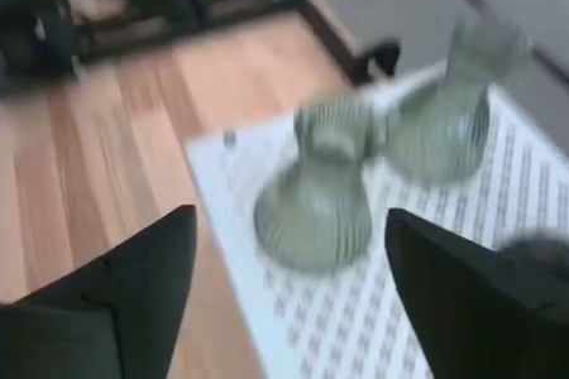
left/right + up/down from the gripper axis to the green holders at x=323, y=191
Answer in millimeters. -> 24 millimeters right, 38 millimeters down
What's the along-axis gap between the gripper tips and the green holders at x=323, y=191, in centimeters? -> 9.5 centimeters
